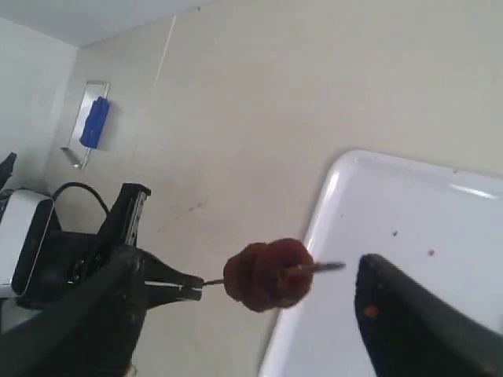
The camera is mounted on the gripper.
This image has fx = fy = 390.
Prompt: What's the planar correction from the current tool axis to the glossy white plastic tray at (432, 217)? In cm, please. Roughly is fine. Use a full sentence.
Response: It's 14cm to the right and 6cm down in the gripper's frame.

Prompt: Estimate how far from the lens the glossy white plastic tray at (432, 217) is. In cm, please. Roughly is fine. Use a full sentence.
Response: The camera is separated from the glossy white plastic tray at (432, 217) by 29cm.

